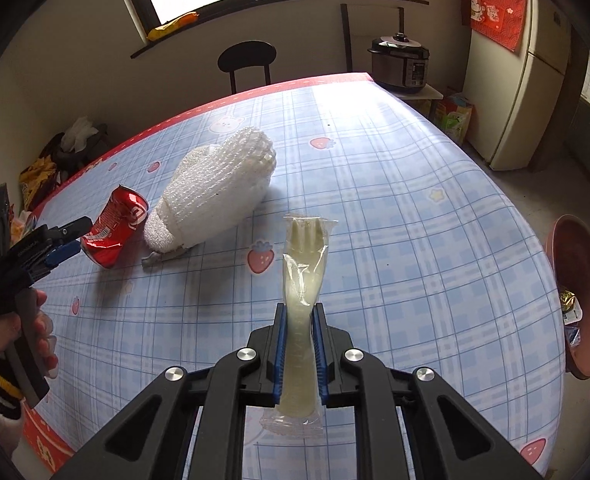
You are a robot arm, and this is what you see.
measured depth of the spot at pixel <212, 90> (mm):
1011
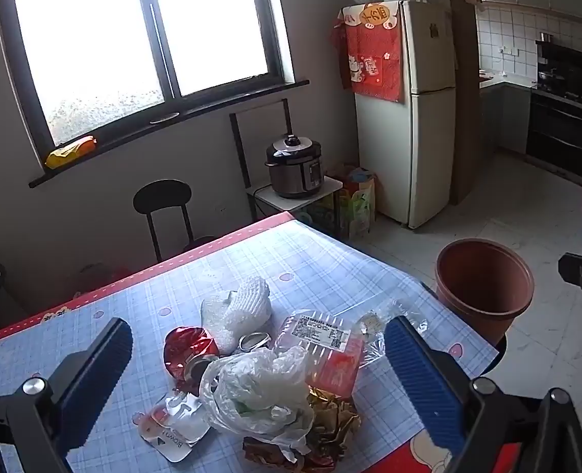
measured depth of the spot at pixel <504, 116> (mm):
2576
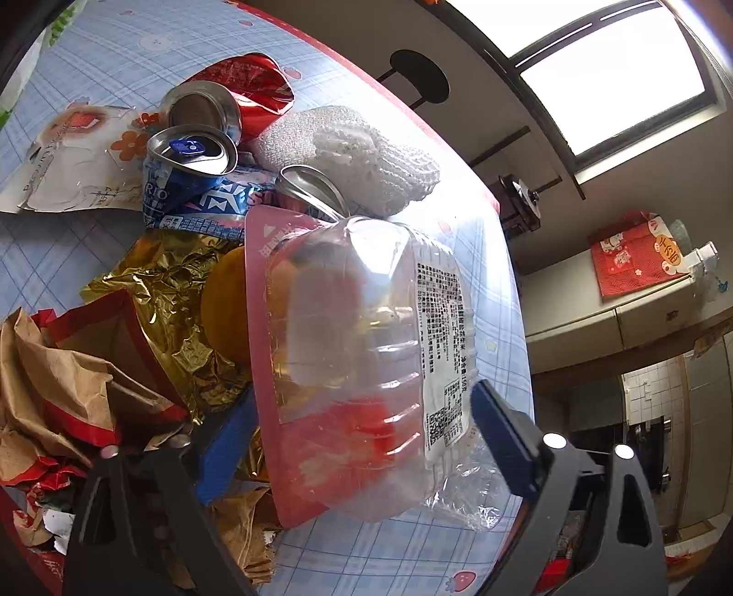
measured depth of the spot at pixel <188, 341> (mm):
118
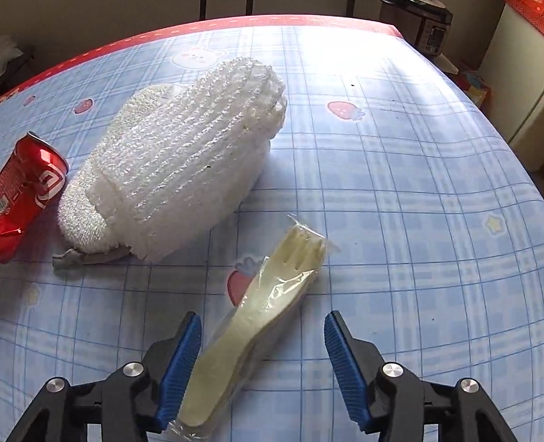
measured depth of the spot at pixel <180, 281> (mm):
148
